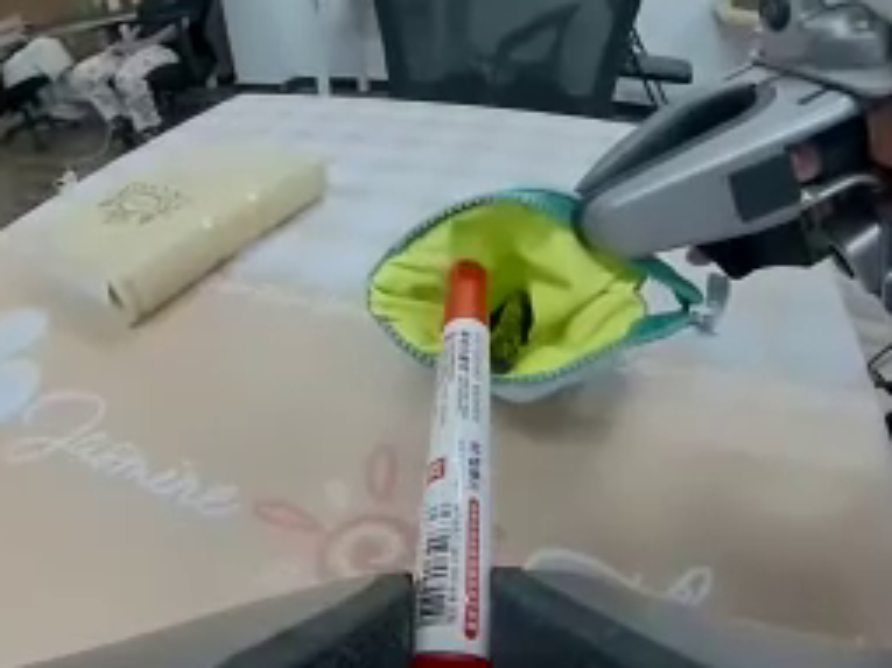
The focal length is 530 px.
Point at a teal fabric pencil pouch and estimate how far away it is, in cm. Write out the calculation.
Position in the image: (529, 292)
Edge pixels: (487, 193), (569, 379)
Apparent size = √((569 - 487)² + (379 - 193)²) = 203 px
Actual size ≈ 7.4 cm
Depth = focal length × actual size / apparent size = 530 × 7.4 / 203 = 19.3 cm
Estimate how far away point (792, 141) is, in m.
0.148
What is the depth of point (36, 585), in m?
0.206
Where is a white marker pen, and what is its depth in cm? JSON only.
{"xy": [456, 463], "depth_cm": 13.1}
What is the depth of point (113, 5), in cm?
303.0
